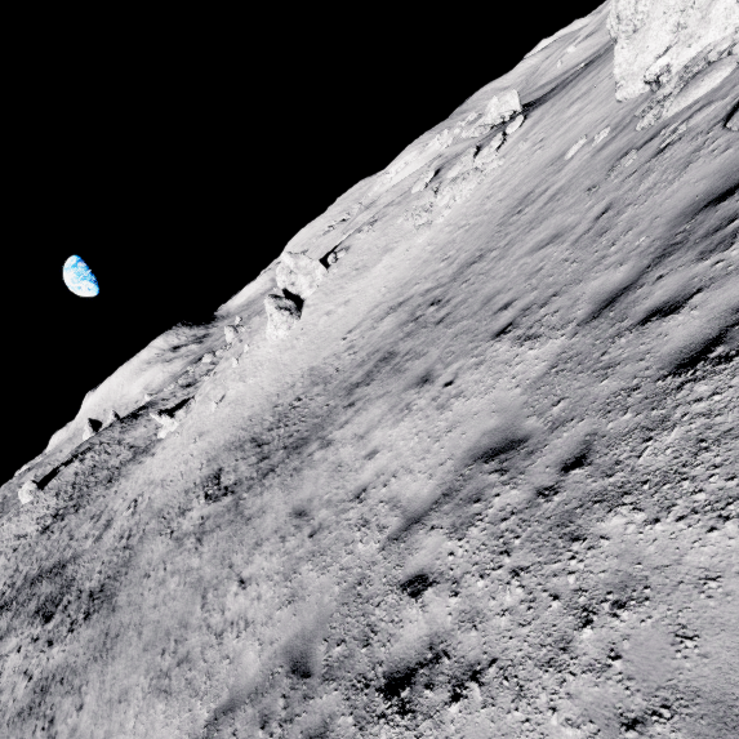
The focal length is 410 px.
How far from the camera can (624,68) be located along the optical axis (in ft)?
38.1

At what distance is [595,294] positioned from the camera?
6192 mm

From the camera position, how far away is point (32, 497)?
5004cm

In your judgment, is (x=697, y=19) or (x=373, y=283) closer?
(x=697, y=19)

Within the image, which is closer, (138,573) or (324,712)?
(324,712)

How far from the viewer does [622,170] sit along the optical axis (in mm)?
8460

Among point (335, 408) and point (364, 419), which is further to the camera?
point (335, 408)

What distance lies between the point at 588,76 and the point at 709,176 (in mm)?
14608

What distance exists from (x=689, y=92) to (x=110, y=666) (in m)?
19.4

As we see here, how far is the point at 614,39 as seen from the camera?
12.3m

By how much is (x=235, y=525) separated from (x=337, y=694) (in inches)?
354

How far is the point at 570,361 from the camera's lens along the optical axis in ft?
18.1

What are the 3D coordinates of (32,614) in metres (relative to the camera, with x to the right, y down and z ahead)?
(-18.77, 13.66, 22.11)

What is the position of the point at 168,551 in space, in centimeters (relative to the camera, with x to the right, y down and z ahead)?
(-785, 709, 1568)

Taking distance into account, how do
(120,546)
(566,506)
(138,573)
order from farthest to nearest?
(120,546) → (138,573) → (566,506)

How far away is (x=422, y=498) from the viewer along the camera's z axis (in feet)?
20.7

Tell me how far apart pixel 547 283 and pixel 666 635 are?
6.38 meters

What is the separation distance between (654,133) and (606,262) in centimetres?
400

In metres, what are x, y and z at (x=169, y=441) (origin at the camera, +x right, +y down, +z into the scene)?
(-16.53, 5.98, 33.43)

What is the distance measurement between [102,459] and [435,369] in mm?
54536

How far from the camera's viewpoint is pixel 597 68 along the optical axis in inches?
647

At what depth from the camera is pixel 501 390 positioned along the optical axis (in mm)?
6541

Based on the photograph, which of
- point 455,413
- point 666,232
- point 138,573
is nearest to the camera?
point 666,232
